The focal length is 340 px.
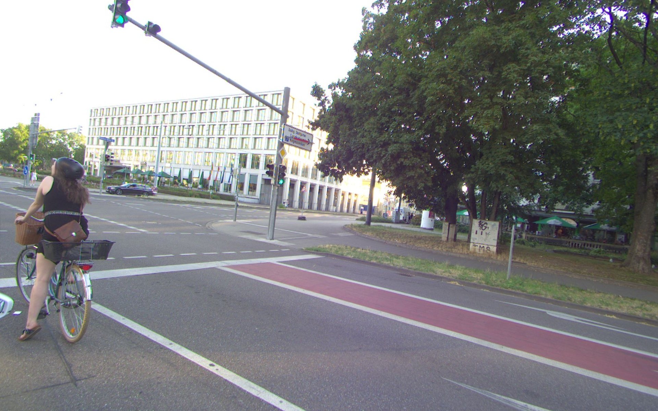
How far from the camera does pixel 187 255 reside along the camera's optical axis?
8.55 m

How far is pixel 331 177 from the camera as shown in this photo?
66.1ft

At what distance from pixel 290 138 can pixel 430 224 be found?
25834 mm

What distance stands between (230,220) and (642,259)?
2108cm

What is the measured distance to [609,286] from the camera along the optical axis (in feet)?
38.5

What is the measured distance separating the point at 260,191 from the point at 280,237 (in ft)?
185

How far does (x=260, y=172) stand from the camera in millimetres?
70643

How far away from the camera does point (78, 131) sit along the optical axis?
102ft

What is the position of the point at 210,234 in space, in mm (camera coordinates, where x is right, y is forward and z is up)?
(-5043, 14187, -815)

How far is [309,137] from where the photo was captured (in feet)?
50.7

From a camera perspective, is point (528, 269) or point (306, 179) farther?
point (306, 179)

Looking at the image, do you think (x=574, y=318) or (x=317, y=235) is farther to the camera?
(x=317, y=235)

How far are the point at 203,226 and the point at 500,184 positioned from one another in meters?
14.1

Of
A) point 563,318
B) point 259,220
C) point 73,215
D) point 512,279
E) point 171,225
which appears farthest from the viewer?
point 259,220

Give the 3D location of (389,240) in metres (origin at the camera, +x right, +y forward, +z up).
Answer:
(3.15, 18.15, -1.33)

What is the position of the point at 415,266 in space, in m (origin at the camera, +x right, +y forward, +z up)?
(2.79, 11.13, -1.63)

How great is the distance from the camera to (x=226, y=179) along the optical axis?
76.0 m

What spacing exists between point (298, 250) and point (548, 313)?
805 centimetres

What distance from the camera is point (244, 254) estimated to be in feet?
33.1

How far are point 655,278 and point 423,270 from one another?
34.1 feet

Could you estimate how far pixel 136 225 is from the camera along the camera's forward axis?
13556 millimetres

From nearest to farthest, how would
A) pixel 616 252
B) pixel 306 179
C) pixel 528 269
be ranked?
pixel 528 269 < pixel 616 252 < pixel 306 179

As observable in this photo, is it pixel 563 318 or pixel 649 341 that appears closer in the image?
pixel 649 341
